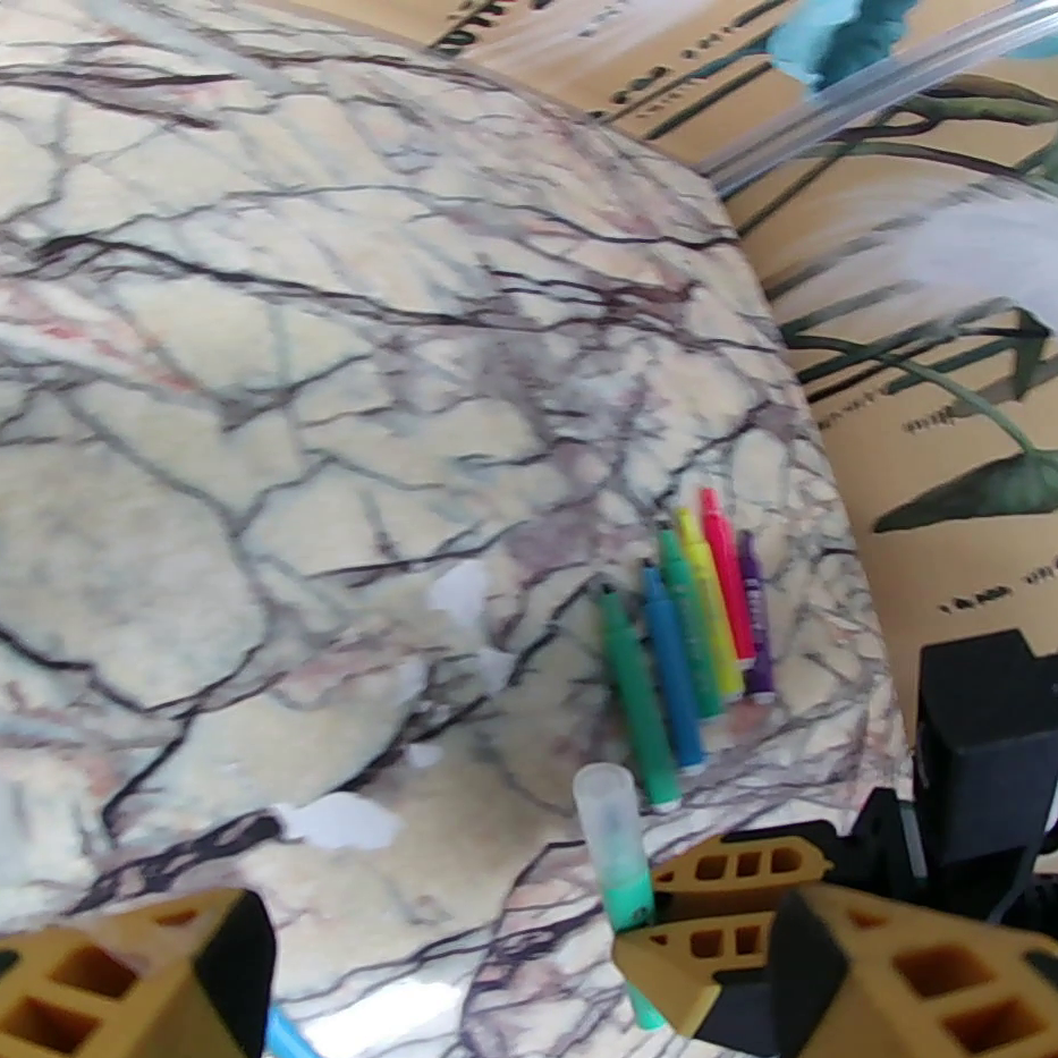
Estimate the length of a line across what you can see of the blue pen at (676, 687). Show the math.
Real size ≈ 11.9 cm
Edge pixels: (651, 561), (694, 773)
Apparent size = sqrt((694 - 651)^2 + (773 - 561)^2) = 216 px
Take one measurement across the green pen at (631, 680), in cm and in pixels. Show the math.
Real size ≈ 12.3 cm
Edge pixels: (604, 582), (667, 809)
Apparent size = sqrt((667 - 604)^2 + (809 - 582)^2) = 236 px
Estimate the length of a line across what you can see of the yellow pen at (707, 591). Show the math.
Real size ≈ 12.2 cm
Edge pixels: (686, 508), (735, 700)
Apparent size = sqrt((735 - 686)^2 + (700 - 508)^2) = 198 px
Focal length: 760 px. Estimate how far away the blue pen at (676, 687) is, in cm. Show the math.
Distance from the camera = focal length * real size / apparent size = 760 * 11.9 / 216 = 41.9 cm
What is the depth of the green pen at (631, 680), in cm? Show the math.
Distance from the camera = focal length * real size / apparent size = 760 * 12.3 / 236 = 39.6 cm
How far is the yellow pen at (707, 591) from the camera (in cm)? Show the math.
Distance from the camera = focal length * real size / apparent size = 760 * 12.2 / 198 = 46.8 cm
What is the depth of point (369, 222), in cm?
35.1
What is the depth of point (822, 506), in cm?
65.8
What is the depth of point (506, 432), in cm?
37.8
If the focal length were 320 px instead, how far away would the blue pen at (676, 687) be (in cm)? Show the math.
Distance from the camera = focal length * real size / apparent size = 320 * 11.9 / 216 = 17.6 cm
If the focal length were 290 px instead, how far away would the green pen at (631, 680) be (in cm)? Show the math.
Distance from the camera = focal length * real size / apparent size = 290 * 12.3 / 236 = 15.1 cm
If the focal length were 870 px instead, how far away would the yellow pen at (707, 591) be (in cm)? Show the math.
Distance from the camera = focal length * real size / apparent size = 870 * 12.2 / 198 = 53.6 cm
